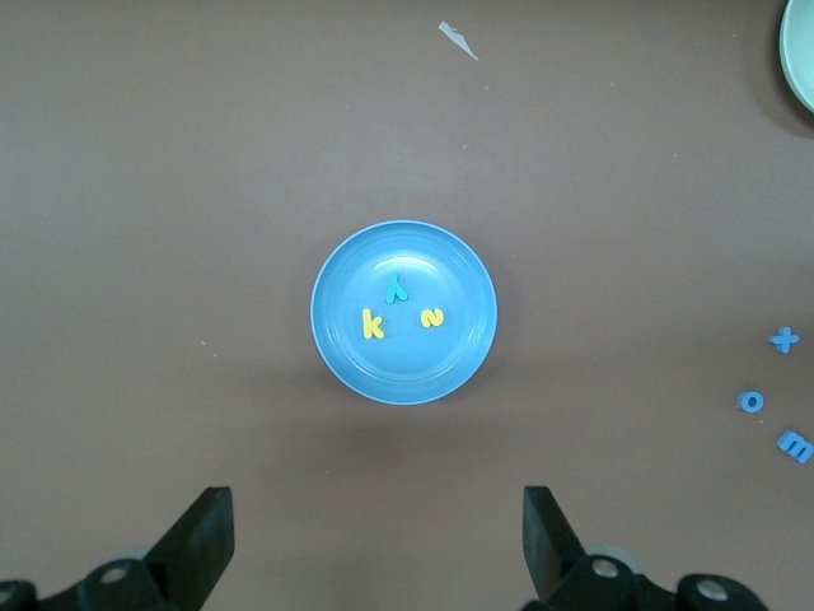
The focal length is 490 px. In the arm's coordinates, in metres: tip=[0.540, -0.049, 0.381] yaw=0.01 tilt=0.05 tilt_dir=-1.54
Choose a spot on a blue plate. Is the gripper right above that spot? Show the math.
Blue plate: pixel (402, 299)
Where the gripper would land: (401, 320)
Error right in the image ≈ 0.002 m
Error up in the image ≈ 0.023 m
Image right, in the arm's axes = (cos(yaw), sin(yaw)) = (cos(0.01), sin(0.01)) = (1.000, 0.010)
Image up, in the arm's axes = (-sin(yaw), cos(yaw)) = (-0.010, 1.000)
Move = error right × image right + error up × image up = 0.002 × (1.000, 0.010) + 0.023 × (-0.010, 1.000) = (0.002, 0.023) m
Target = tip + move = (0.540, -0.049) + (0.002, 0.023) = (0.542, -0.026) m
Length of the move = √(0.002² + 0.023²) = 0.023 m
Lined up (within 0.02 m)? 0.023 ≥ 0.02, so no
